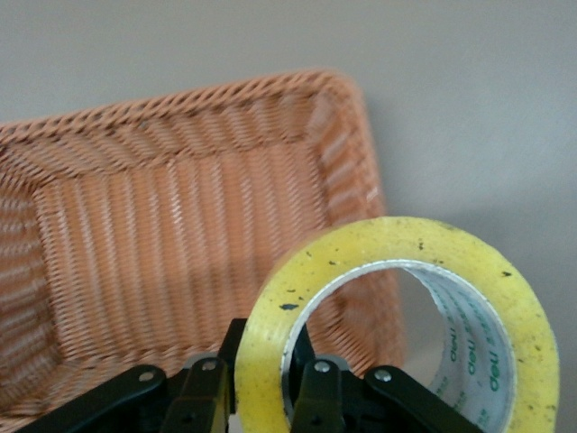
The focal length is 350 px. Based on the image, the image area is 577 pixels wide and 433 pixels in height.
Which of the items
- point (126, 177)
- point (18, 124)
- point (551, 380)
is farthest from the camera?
point (126, 177)

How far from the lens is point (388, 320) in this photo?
25.3cm

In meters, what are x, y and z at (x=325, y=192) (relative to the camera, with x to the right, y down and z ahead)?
(0.032, -0.026, 0.320)

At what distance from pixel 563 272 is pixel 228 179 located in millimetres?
311

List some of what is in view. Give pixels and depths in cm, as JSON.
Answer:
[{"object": "tape", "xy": [398, 239], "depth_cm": 12.2}]

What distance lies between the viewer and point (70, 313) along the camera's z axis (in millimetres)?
333

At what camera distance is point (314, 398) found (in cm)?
9.7

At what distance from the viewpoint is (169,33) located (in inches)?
13.14

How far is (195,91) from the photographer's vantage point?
10.53 inches

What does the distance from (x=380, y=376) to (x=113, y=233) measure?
30.0 cm

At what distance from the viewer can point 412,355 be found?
312 millimetres

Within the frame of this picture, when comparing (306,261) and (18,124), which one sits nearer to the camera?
(306,261)

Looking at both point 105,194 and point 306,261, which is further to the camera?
point 105,194

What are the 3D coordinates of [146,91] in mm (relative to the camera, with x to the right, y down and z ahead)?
(-139, -124, 334)

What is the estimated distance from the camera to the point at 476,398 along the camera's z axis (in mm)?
135

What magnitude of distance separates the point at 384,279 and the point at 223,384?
17.0 cm

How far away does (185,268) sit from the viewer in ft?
1.075

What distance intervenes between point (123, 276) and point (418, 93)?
32.3cm
